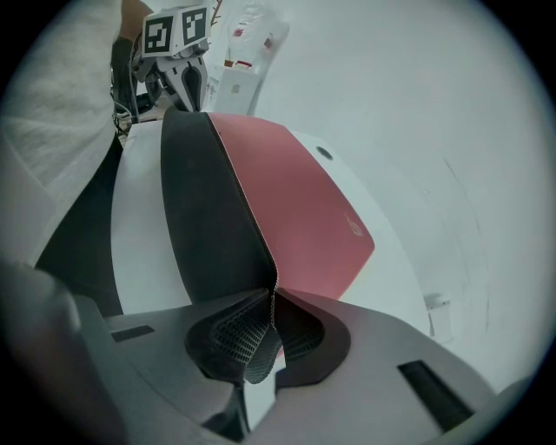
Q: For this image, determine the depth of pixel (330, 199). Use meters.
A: approx. 0.242 meters
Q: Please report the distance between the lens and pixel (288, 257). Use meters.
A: approx. 0.147 meters
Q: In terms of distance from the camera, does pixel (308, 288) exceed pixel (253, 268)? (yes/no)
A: yes
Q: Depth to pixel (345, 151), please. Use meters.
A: approx. 0.514 meters
